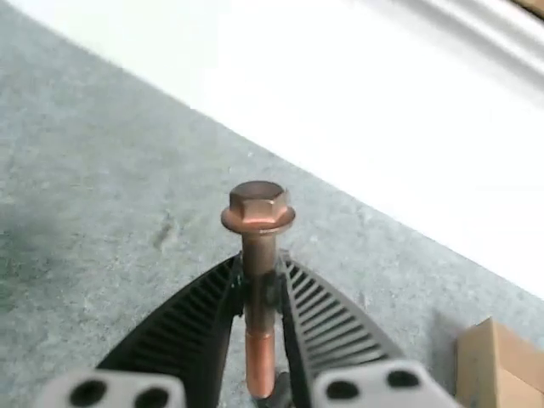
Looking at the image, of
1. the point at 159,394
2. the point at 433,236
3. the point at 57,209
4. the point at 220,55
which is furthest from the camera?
the point at 433,236

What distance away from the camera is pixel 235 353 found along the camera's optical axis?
1.025ft

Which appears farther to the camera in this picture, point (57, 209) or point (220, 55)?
point (220, 55)

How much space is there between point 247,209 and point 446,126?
1.289ft

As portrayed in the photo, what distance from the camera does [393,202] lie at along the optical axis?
513mm

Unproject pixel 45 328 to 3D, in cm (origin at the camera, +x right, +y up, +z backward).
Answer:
(-15.8, -8.7, -26.9)

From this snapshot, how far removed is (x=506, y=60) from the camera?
1.225 ft

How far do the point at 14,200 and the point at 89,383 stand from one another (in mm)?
314

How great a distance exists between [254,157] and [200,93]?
4.13 inches

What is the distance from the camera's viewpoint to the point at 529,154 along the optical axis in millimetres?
431

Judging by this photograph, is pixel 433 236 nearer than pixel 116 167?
No

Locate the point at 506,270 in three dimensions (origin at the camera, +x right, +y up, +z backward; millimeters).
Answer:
(329, -93, -540)

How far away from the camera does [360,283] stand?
429 millimetres

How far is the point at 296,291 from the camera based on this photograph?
109mm

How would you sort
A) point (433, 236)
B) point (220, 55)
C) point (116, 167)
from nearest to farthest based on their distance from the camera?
point (116, 167) → point (220, 55) → point (433, 236)

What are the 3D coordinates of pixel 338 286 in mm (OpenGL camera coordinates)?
(72, -88, -412)

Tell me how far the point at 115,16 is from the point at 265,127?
21.7 cm

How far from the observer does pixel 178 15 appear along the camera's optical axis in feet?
1.416

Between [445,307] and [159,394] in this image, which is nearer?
[159,394]

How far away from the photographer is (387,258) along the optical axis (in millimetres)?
477

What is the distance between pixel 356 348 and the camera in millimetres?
86

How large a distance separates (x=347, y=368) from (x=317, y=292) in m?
0.030

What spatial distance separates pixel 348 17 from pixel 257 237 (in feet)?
1.153
